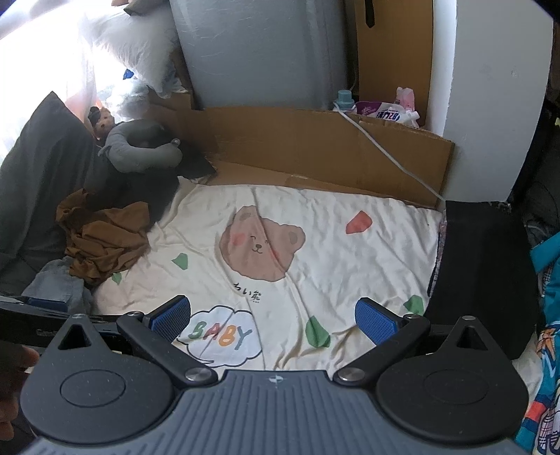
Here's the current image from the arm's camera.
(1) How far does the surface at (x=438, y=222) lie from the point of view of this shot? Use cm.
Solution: Looking through the camera, the surface at (x=438, y=222) is about 57.4 cm away.
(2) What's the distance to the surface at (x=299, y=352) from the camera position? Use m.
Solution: The distance from the camera to the surface at (x=299, y=352) is 0.439 m.
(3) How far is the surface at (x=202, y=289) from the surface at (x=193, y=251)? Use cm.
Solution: Measured point to point, the surface at (x=202, y=289) and the surface at (x=193, y=251) are 11.8 cm apart.
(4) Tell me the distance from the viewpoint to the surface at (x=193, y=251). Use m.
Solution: In camera coordinates, the surface at (x=193, y=251) has a depth of 0.637 m.
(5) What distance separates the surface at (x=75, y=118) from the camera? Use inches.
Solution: Seen from the camera, the surface at (x=75, y=118) lies at a depth of 24.1 in.
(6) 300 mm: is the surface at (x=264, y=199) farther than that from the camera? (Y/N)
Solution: Y
